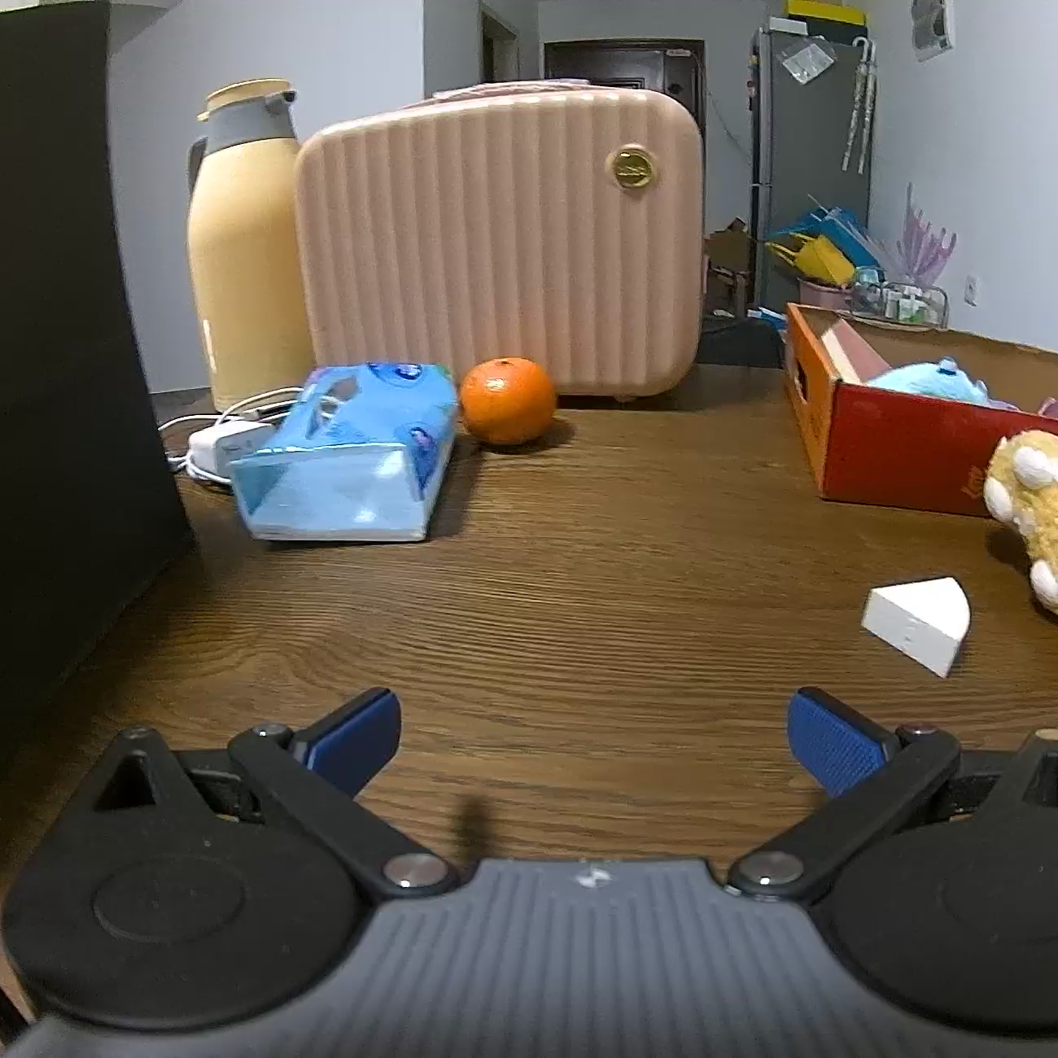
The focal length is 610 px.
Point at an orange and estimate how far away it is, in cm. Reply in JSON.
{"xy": [510, 399], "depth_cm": 36.5}
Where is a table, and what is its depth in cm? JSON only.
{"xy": [600, 586], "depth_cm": 26.6}
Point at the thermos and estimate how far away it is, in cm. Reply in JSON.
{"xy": [246, 268], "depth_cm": 40.9}
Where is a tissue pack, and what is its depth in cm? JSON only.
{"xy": [347, 456], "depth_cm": 26.9}
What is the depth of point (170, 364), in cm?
272.4
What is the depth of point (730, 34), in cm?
316.0
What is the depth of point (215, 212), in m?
0.38
